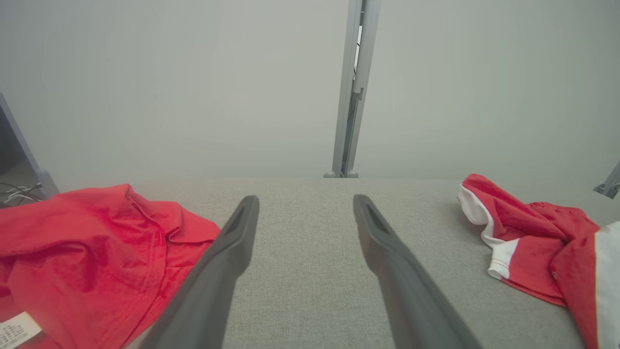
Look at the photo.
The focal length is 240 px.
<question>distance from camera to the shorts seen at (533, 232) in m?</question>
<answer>around 0.285 meters</answer>
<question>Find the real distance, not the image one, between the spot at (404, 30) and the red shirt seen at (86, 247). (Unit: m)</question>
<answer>around 0.748 meters</answer>
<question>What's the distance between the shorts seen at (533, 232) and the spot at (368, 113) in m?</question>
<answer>around 0.512 meters</answer>
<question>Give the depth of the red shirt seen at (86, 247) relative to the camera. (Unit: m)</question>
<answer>around 0.211 meters</answer>
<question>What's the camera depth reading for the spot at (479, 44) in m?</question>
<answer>around 0.613 meters</answer>
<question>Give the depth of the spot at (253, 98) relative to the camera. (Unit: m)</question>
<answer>around 0.657 meters</answer>
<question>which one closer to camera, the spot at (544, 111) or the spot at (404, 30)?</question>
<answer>the spot at (404, 30)</answer>
